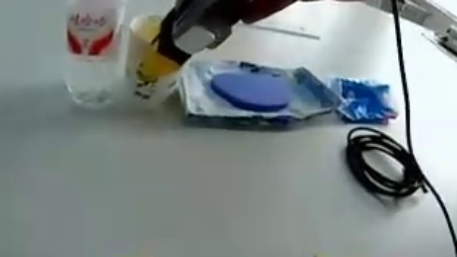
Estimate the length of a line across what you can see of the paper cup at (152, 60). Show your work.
Physical span ≈ 9.0 cm
Edges: (152, 16), (152, 105)
Span in pixels = 105 − 16 = 89 px
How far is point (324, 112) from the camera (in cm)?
38.8
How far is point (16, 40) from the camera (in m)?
0.34
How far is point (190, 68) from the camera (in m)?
0.39
